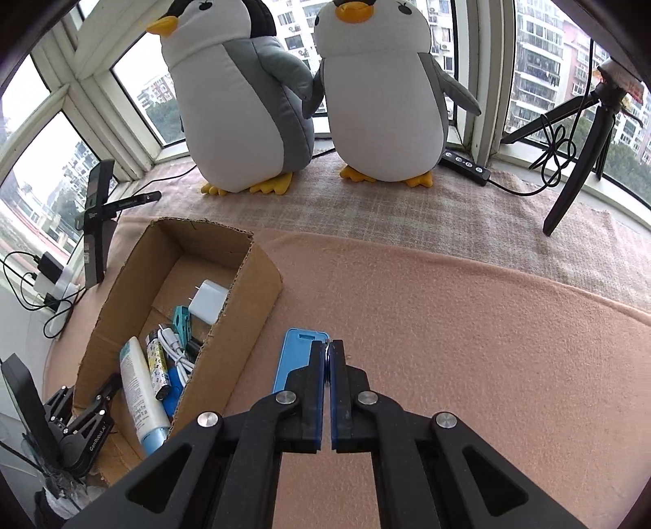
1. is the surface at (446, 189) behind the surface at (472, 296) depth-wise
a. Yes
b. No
a. Yes
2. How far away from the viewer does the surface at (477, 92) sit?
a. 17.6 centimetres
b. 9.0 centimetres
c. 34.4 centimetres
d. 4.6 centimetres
a. 17.6 centimetres
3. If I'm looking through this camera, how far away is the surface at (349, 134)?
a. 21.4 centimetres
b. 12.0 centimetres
a. 21.4 centimetres
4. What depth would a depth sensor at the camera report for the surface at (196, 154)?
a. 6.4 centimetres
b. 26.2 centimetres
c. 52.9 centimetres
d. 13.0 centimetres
b. 26.2 centimetres
